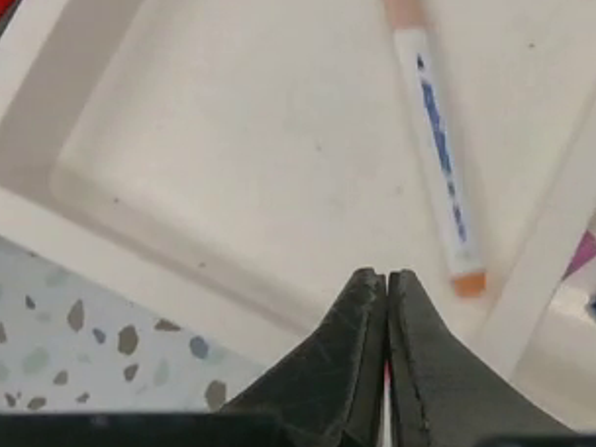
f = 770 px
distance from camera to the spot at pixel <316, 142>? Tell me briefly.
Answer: 10.7 in.
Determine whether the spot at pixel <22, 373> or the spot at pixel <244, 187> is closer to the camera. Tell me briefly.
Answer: the spot at pixel <244, 187>
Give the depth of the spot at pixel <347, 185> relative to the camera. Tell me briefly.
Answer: It's roughly 10.5 in from the lens.
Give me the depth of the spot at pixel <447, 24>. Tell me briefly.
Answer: Somewhere near 10.5 in.
